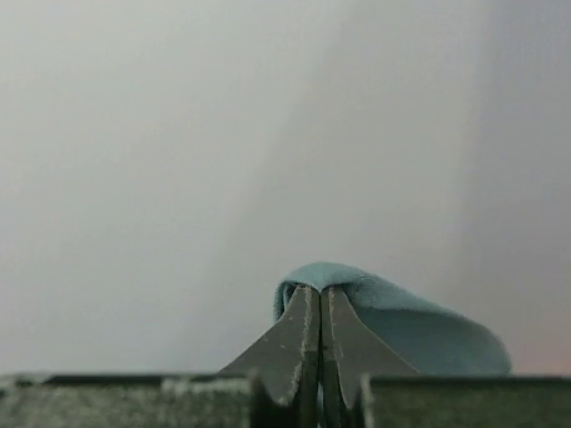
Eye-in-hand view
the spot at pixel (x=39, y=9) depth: 50.3 cm
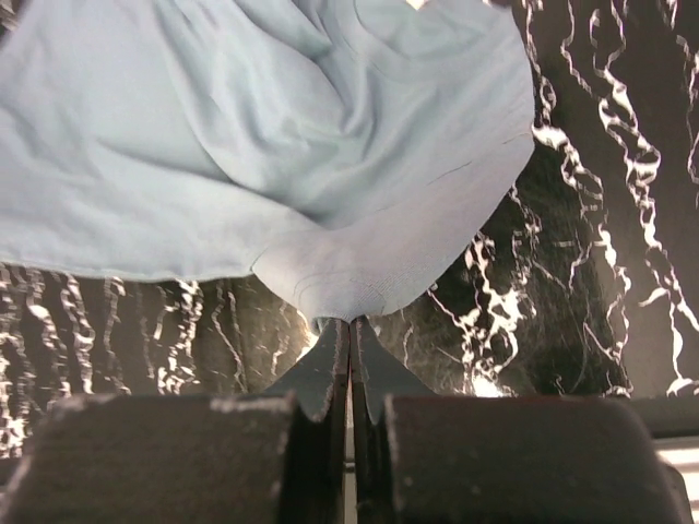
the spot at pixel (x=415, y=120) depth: 38.9 cm
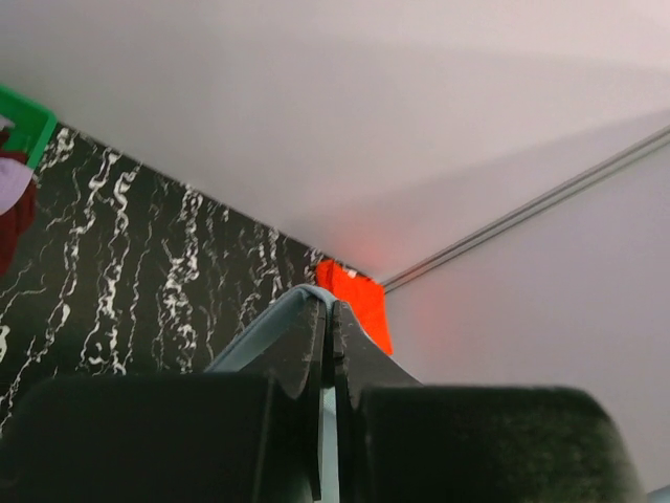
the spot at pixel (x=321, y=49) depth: 63.2 cm
